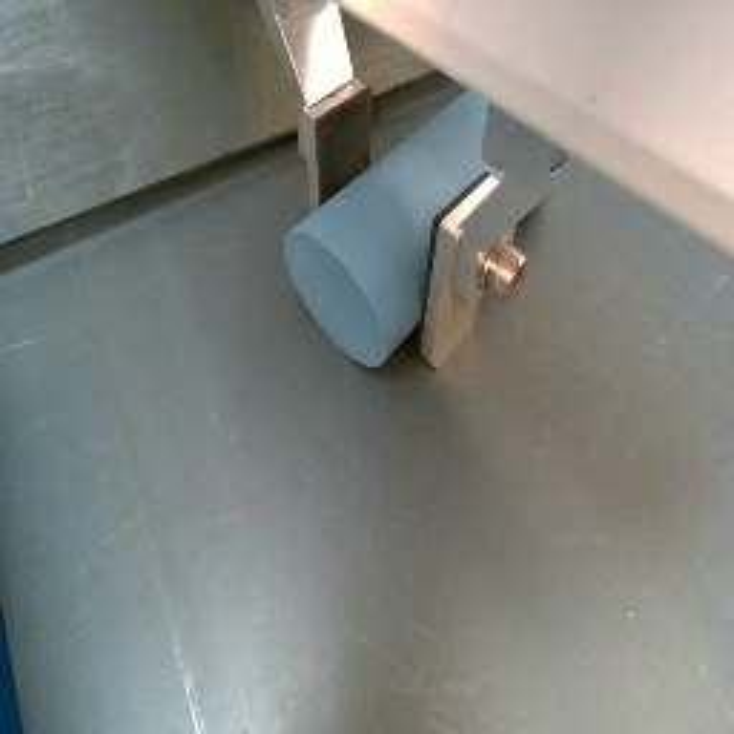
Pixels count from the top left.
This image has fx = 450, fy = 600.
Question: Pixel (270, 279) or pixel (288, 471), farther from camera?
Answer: pixel (270, 279)

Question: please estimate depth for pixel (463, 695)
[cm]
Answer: 9.7 centimetres

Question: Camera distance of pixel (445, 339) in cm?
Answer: 13.1 centimetres

